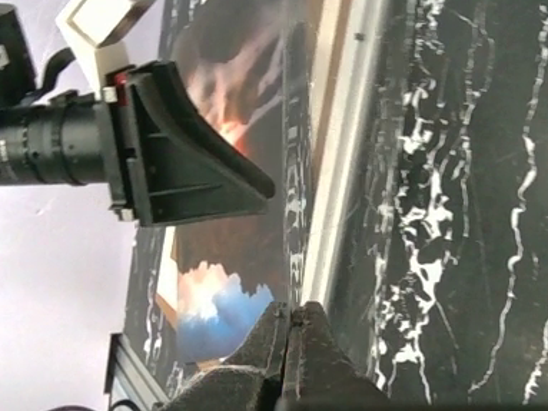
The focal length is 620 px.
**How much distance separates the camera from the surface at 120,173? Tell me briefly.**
Maybe 41.6cm.

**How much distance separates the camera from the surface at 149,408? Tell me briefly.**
Maybe 76.8cm.

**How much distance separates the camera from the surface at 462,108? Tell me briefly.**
Maybe 34.3cm.

